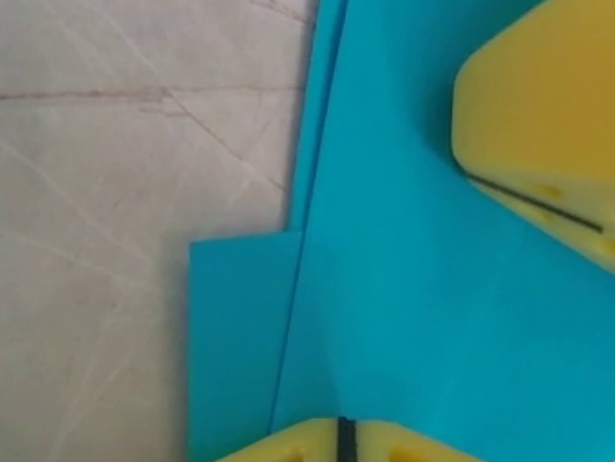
the spot at (440, 243) camera depth	0.10 metres
larger camera distance the spot at (505, 448) or the spot at (172, 403)	the spot at (505, 448)
the spot at (331, 142) distance from viewpoint	0.09 metres
viewer distance to the spot at (261, 125)	0.09 metres
range to the spot at (444, 290)	0.10 metres
depth reading for the spot at (299, 308)	0.09 metres
